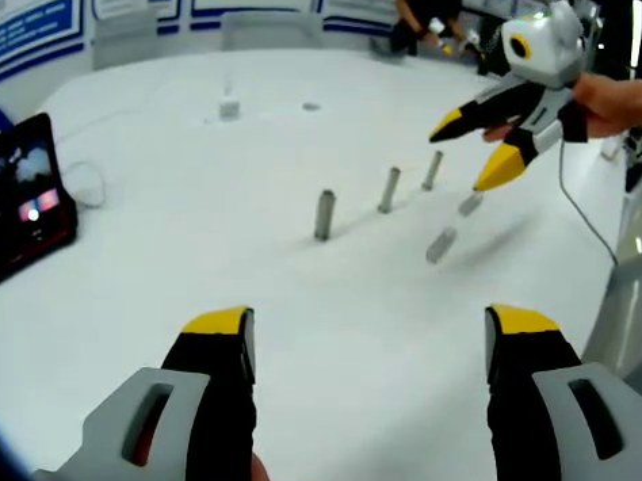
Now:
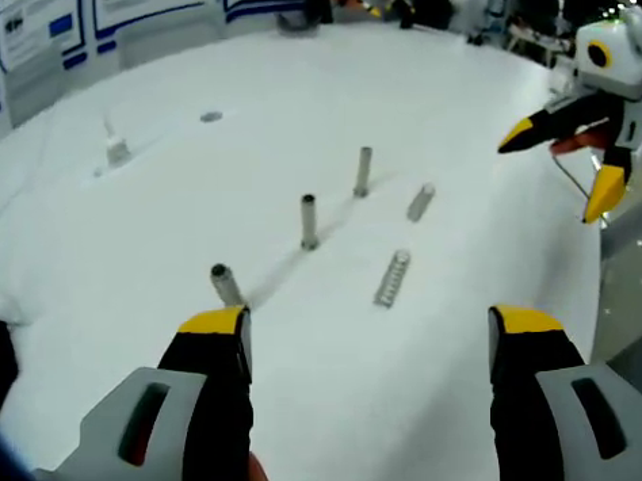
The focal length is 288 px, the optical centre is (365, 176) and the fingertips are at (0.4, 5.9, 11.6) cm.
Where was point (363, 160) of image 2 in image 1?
[434, 161]
